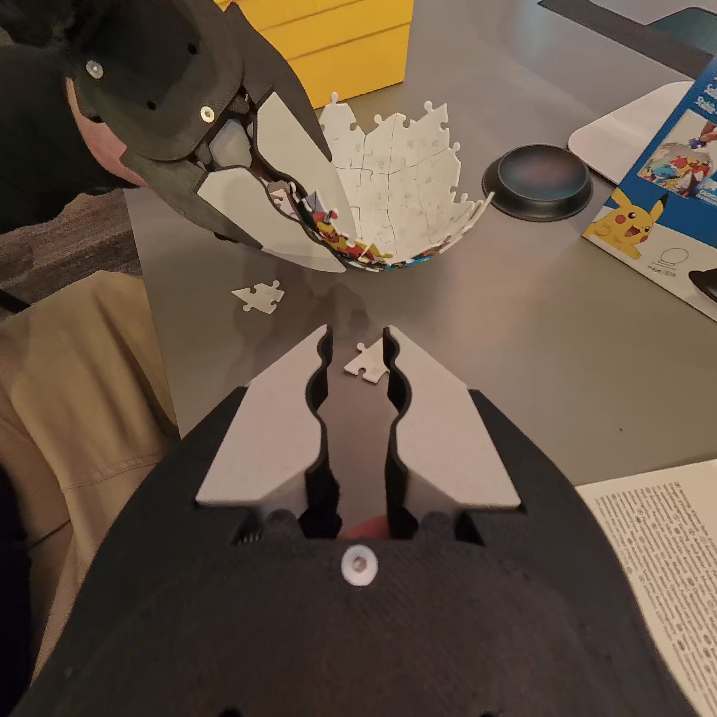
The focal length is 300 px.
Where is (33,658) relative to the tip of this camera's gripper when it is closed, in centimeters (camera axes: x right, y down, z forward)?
(-17.5, 17.6, 0.9)

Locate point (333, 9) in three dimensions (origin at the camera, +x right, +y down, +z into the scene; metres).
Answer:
(-0.023, -0.324, 0.279)

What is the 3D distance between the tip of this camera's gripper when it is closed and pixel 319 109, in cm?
34.6

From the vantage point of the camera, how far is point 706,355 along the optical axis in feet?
0.64

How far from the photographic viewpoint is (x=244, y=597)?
0.05 metres

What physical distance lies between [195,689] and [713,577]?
0.780 feet

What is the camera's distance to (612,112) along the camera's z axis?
0.29m

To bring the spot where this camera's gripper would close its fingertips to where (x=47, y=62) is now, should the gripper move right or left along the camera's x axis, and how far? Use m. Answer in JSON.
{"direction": "left", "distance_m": 0.170}

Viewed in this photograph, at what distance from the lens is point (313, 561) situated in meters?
0.05

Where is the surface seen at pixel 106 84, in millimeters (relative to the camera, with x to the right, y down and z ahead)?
(-109, -119, 130)

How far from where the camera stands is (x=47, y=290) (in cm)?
123.5

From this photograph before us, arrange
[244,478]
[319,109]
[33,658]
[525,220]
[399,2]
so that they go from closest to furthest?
[244,478] → [33,658] → [525,220] → [399,2] → [319,109]

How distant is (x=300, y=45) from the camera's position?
0.965 feet

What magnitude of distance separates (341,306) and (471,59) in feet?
1.23

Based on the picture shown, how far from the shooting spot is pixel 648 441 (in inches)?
7.05

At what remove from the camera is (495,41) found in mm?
374

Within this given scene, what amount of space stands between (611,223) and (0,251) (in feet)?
7.10

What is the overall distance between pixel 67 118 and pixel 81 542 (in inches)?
9.84

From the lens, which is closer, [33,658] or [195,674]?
[195,674]

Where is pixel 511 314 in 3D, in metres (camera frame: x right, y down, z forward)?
(0.113, -0.032, 0.222)

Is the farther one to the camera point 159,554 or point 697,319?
point 697,319

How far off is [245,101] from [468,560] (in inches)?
8.13

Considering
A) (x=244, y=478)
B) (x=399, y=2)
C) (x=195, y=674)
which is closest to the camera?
(x=195, y=674)

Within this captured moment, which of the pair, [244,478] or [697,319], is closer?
[244,478]

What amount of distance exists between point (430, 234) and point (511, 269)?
0.257 feet

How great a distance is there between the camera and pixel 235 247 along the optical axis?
27.6cm

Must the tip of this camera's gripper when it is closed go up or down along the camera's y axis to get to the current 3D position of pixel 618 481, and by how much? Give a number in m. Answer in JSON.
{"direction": "down", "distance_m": 0.086}
